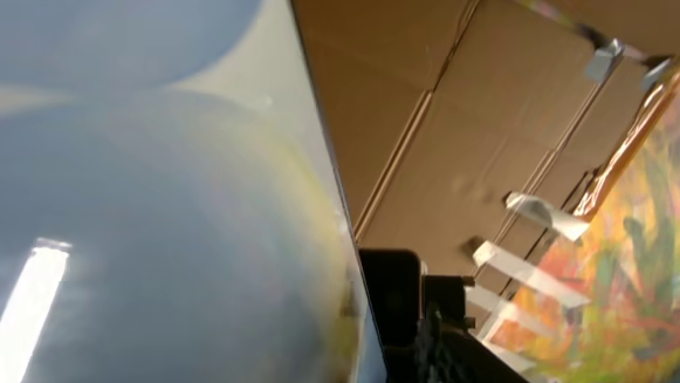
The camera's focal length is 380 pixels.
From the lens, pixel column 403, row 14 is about 73.7 centimeters away.
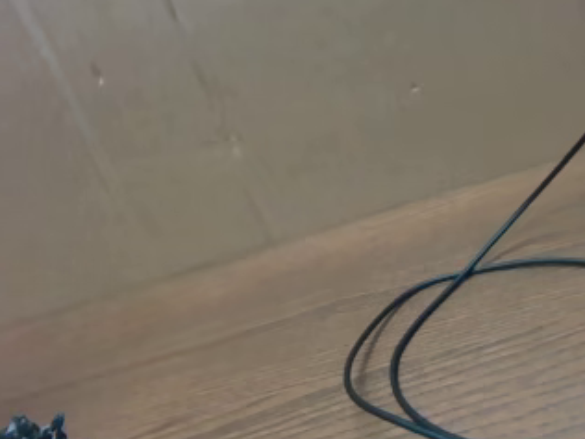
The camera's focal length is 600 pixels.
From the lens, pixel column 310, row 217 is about 65.1 centimeters away.
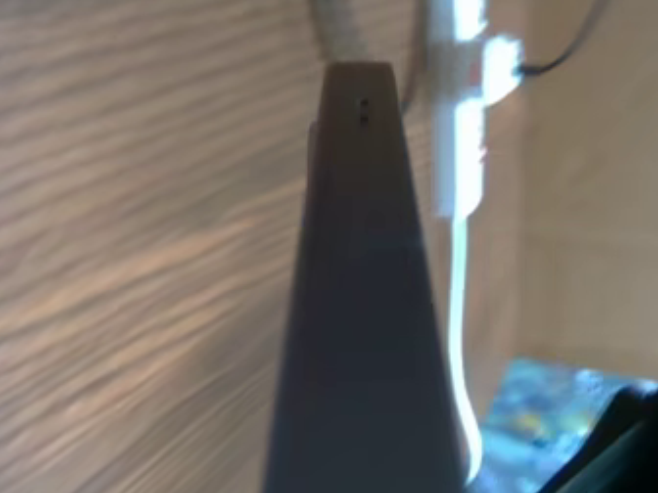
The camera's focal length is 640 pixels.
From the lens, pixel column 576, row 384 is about 102.0 centimeters away.
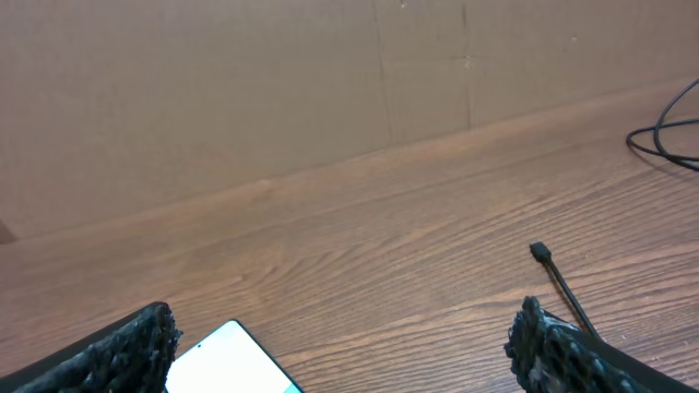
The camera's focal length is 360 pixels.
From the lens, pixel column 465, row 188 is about 47.0 centimeters away.
